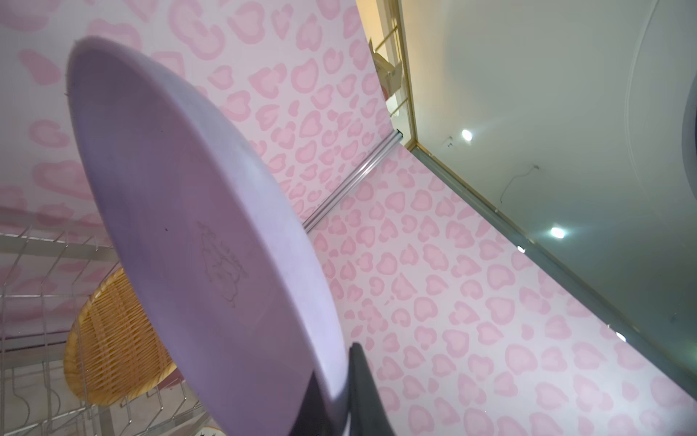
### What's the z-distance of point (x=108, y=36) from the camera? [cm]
It's 31.8 centimetres away.

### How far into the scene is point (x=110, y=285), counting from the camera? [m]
I'd say 0.344 metres.

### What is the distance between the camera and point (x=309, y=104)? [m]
Around 0.590 metres.

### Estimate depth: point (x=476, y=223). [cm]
It's about 75.5 centimetres away.

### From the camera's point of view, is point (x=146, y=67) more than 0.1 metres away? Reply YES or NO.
NO

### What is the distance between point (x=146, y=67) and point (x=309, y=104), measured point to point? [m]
About 0.570 metres.

